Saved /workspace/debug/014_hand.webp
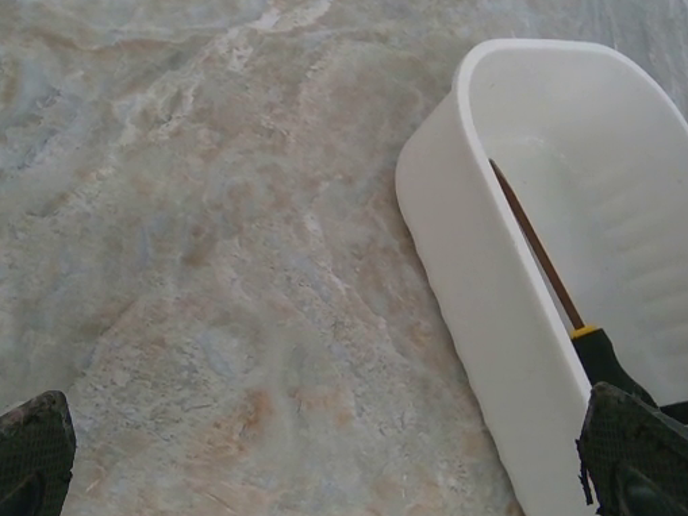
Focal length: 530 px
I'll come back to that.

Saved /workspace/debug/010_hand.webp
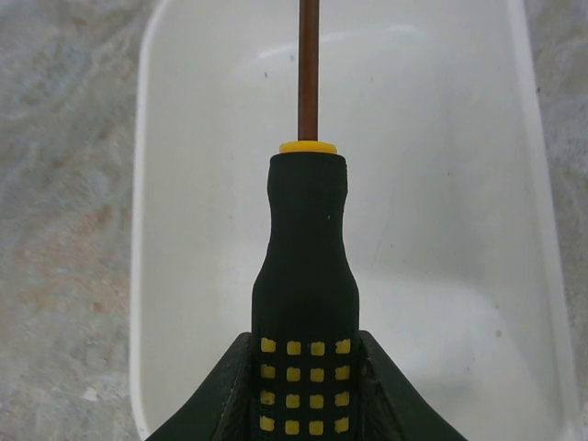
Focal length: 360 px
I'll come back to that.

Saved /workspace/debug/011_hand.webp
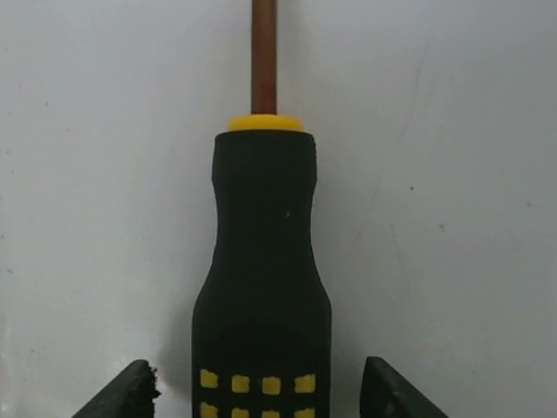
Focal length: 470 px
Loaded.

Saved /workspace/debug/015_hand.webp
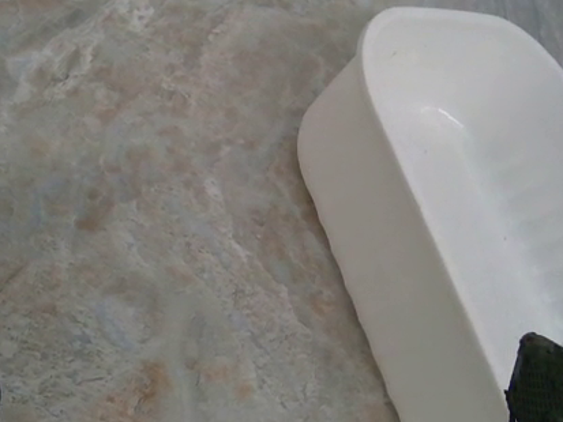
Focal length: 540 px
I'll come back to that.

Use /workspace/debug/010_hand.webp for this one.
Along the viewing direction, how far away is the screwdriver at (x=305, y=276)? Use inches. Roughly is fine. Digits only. 3
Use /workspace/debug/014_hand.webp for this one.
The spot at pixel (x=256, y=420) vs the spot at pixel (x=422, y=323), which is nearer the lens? spot at pixel (x=256, y=420)
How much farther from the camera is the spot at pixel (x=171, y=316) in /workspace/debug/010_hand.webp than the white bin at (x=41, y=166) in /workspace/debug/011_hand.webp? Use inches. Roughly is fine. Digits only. 3
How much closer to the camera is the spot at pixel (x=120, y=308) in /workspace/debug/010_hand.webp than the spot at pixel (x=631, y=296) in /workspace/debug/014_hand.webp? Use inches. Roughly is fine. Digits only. 3
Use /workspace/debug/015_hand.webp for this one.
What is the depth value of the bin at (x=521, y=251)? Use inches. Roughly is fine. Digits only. 12
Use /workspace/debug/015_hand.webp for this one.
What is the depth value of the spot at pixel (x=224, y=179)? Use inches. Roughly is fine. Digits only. 9
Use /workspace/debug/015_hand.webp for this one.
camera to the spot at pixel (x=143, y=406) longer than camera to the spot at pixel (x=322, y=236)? No.
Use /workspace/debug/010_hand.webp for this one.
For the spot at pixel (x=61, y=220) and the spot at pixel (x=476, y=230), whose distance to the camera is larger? spot at pixel (x=61, y=220)
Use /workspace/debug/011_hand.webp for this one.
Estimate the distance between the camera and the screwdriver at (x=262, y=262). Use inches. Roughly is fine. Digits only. 3
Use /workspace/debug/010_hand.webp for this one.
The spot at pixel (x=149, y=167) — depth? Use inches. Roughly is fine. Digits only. 7
